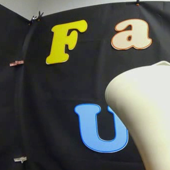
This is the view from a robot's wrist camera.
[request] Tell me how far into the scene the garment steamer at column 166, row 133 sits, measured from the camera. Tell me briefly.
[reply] About 95 millimeters from the camera.
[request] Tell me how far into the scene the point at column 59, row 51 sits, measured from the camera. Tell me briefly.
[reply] About 1053 millimeters from the camera.
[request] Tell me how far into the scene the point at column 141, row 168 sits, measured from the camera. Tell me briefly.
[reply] About 755 millimeters from the camera.
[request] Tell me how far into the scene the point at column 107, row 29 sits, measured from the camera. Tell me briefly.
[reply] About 964 millimeters from the camera.
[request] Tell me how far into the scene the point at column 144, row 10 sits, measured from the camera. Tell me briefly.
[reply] About 914 millimeters from the camera.
